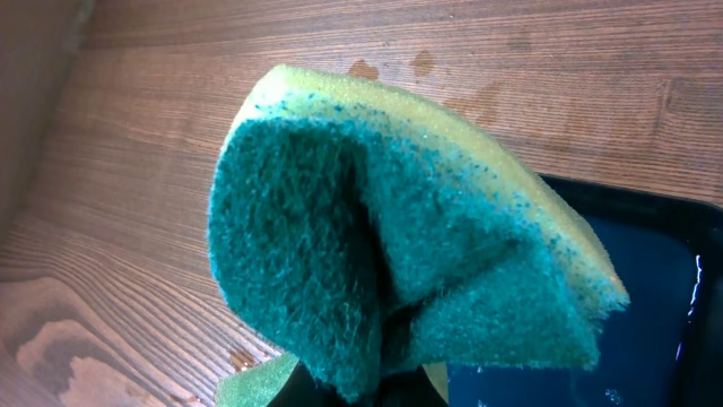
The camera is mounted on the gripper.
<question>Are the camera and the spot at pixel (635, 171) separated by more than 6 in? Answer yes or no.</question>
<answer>yes</answer>
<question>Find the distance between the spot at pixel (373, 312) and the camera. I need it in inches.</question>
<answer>2.6</answer>
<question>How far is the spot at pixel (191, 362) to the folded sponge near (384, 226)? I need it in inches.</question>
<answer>12.0</answer>
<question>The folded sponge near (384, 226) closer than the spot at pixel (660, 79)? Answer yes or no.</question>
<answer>yes</answer>
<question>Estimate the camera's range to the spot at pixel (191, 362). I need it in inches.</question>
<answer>11.7</answer>
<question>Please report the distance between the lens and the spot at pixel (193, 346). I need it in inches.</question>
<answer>11.8</answer>
